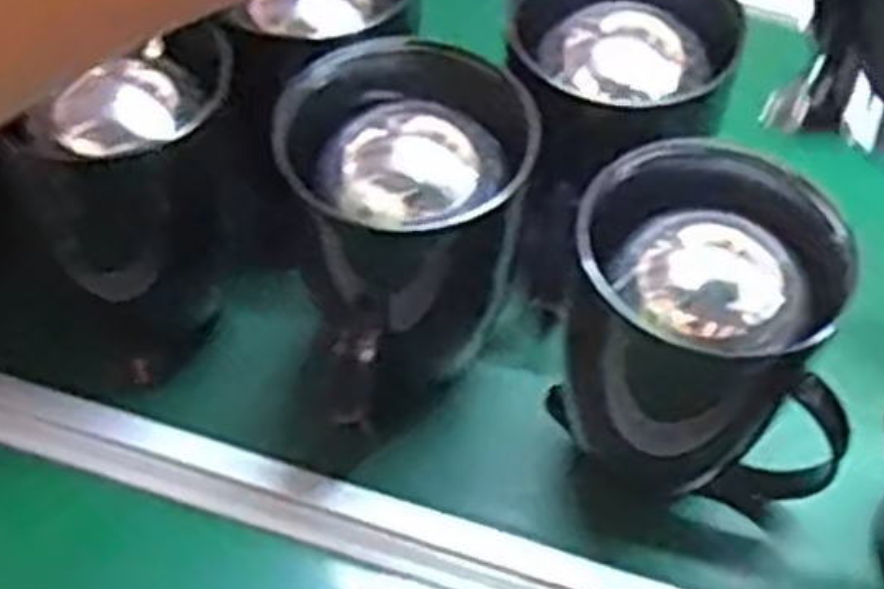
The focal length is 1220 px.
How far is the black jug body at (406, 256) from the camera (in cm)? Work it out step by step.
Edge pixels: (338, 48), (355, 467)
Actual size ~ 22.9 cm
Size in pixels = sqrt((355 - 338)**2 + (467 - 48)**2) = 419 px
Depth = focal length * actual size / size in pixels = 1220 * 22.9 / 419 = 66.7 cm
